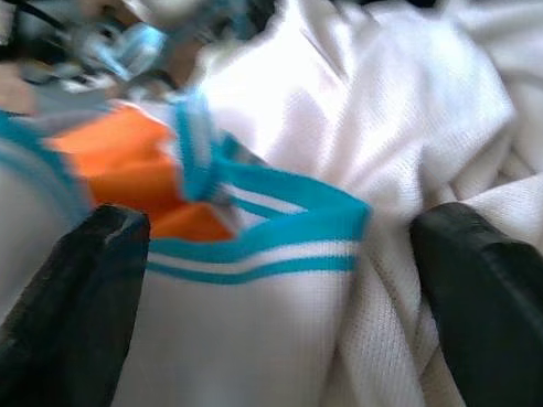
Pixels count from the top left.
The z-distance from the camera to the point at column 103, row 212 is 0.08 m.
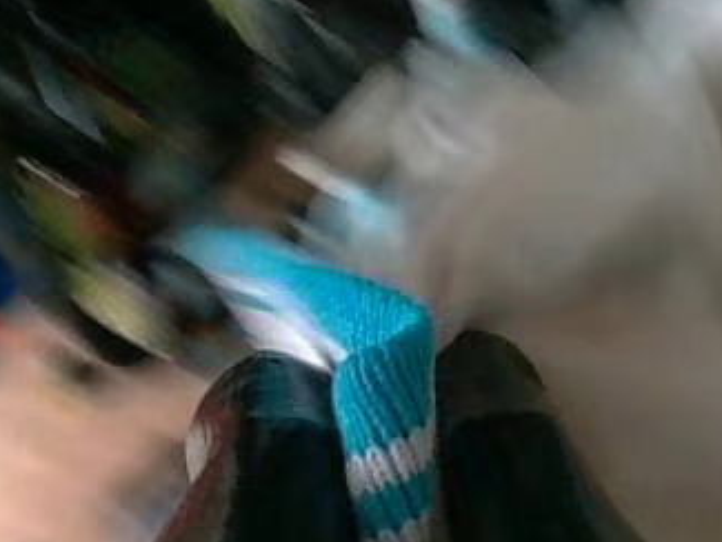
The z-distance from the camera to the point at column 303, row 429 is 0.07 m.
